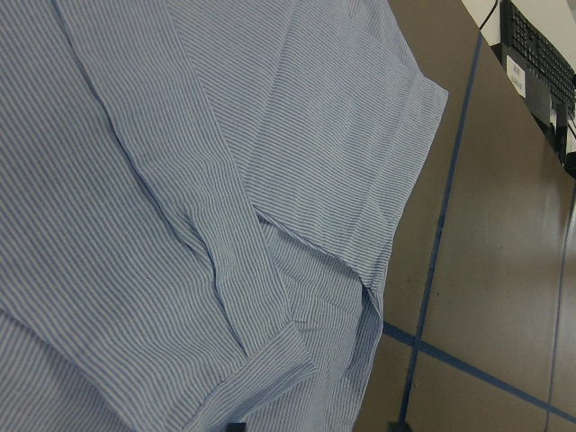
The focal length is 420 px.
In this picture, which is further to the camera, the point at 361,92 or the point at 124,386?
the point at 361,92

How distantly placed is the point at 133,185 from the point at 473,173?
41.0 cm

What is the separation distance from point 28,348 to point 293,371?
0.162 m

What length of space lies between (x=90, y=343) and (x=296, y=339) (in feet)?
0.449

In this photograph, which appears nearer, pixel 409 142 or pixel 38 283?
pixel 38 283

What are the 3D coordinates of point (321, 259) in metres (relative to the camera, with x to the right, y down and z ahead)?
(0.025, 0.031, 0.315)

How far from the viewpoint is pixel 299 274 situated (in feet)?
0.982

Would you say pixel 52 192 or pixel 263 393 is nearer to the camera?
pixel 52 192

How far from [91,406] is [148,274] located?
6.8 centimetres

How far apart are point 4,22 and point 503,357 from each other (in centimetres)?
58.7

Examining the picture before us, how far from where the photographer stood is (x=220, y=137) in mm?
258

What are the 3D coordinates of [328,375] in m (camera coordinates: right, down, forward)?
(0.029, 0.117, 0.311)

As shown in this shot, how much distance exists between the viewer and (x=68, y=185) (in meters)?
0.201

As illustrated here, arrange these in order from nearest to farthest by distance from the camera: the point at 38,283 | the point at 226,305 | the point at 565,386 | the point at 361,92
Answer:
1. the point at 38,283
2. the point at 226,305
3. the point at 361,92
4. the point at 565,386

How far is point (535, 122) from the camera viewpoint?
0.647m

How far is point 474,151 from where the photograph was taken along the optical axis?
1.646ft

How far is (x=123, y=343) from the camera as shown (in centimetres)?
20.8

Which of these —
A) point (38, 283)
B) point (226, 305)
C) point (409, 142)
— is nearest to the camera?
point (38, 283)

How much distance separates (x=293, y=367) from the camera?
11.26 inches

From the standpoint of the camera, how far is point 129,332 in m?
0.212

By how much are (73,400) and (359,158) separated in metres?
0.256

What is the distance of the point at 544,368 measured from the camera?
0.621 m

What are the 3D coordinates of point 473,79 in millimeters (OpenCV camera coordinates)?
(226, -169, 510)
